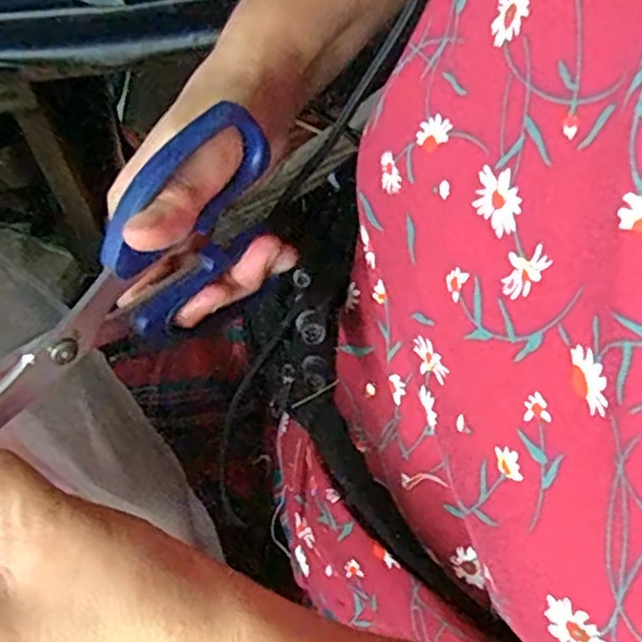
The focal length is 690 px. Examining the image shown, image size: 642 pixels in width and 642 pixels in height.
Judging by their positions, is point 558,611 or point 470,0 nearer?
point 558,611

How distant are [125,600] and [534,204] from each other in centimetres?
16.1

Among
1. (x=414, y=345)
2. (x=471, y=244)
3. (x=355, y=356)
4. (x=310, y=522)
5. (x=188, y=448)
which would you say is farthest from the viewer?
(x=188, y=448)

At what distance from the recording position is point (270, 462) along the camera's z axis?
453 millimetres

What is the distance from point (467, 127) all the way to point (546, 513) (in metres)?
0.12

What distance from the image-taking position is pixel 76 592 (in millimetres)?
195

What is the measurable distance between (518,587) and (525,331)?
0.08 m

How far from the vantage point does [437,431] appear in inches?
9.66

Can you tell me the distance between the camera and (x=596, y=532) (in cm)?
18.0

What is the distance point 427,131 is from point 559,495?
13.0 centimetres

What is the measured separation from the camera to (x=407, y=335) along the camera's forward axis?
259mm

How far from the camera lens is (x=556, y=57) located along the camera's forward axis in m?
0.19

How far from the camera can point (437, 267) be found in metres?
0.24

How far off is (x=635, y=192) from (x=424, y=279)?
0.329 feet

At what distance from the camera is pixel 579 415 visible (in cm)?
18.4

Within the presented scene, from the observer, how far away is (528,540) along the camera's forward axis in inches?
7.93

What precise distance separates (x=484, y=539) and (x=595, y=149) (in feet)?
0.42

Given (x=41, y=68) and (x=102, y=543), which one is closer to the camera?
(x=102, y=543)

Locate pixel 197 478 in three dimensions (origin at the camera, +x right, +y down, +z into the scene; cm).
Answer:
(-8.9, 11.6, 51.2)

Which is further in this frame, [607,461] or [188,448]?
[188,448]

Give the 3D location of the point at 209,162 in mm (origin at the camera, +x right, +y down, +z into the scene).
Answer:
(-40, -58, 261)

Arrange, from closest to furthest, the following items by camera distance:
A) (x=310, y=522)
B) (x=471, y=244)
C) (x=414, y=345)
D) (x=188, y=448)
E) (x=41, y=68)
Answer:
(x=471, y=244)
(x=414, y=345)
(x=310, y=522)
(x=188, y=448)
(x=41, y=68)

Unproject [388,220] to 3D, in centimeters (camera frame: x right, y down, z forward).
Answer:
(2.6, -3.8, 26.5)
